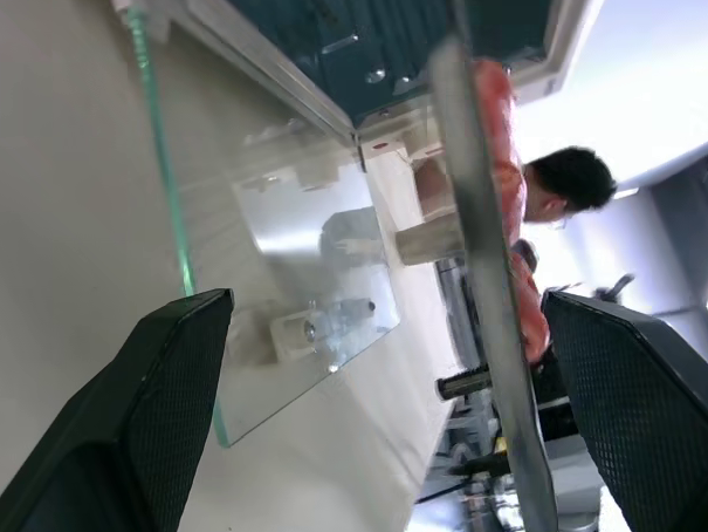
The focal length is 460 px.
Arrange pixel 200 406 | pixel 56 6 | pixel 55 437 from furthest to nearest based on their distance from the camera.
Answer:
pixel 56 6
pixel 200 406
pixel 55 437

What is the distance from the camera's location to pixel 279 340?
22.6 centimetres

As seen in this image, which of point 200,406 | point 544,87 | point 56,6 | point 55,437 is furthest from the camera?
point 544,87

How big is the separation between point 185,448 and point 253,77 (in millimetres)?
206

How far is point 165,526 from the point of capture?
0.067m

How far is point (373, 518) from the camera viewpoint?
0.279 meters

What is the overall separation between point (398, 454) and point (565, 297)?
28.8 centimetres

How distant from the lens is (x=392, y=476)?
12.83 inches

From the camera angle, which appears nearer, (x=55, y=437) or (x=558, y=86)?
(x=55, y=437)

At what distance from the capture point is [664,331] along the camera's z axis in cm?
7.4

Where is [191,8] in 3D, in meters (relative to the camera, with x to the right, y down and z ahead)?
(-0.062, -0.098, 0.174)

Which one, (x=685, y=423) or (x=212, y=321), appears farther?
(x=212, y=321)

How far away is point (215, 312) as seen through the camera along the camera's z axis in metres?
0.092

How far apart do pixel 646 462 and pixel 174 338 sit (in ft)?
0.240

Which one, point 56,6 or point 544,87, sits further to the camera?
point 544,87

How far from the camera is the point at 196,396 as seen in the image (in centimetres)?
8.0

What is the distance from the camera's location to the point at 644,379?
68 millimetres

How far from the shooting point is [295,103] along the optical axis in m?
0.280

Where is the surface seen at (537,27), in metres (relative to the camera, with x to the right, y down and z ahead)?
(0.132, -0.172, 0.331)

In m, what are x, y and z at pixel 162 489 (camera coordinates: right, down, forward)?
(-0.028, 0.033, 0.066)

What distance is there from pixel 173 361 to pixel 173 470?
0.017 meters
